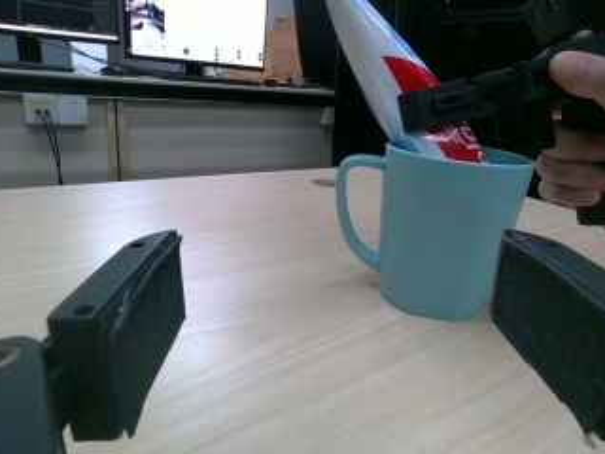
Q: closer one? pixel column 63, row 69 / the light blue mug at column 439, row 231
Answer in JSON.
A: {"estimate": "light blue mug at column 439, row 231"}
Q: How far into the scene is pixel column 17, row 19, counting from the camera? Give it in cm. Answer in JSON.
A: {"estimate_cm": 138.2}
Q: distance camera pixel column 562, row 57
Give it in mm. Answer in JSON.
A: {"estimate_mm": 206}
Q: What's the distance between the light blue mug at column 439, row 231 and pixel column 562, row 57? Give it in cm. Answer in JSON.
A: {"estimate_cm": 10.6}
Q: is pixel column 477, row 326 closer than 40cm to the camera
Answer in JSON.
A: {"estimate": true}
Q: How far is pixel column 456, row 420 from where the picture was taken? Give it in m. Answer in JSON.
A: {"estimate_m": 0.179}
